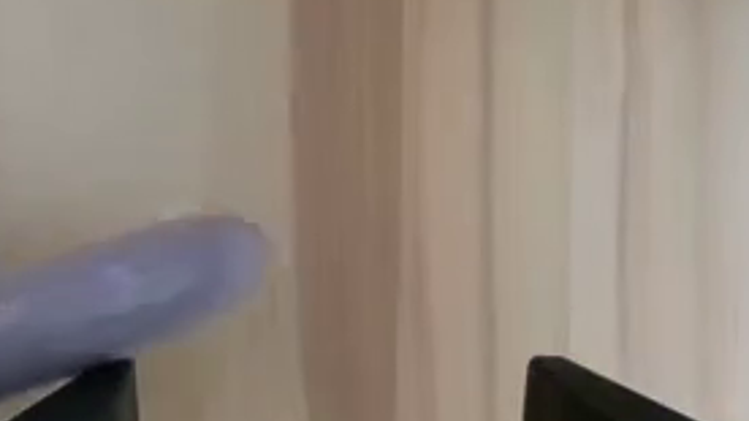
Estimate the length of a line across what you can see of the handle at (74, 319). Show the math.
True size ≈ 1.3 cm
Endpoints: (54, 260), (90, 365)
Size in the image = √((90 - 54)² + (365 - 260)²) = 111 px
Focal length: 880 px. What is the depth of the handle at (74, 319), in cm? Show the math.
Depth = focal length · true size / size in the image = 880 · 1.3 / 111 = 10.3 cm
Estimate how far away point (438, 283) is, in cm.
21.3
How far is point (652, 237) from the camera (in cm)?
22.8
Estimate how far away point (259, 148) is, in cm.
20.2
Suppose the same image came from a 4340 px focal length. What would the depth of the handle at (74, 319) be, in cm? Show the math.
Depth = focal length · true size / size in the image = 4340 · 1.3 / 111 = 50.8 cm
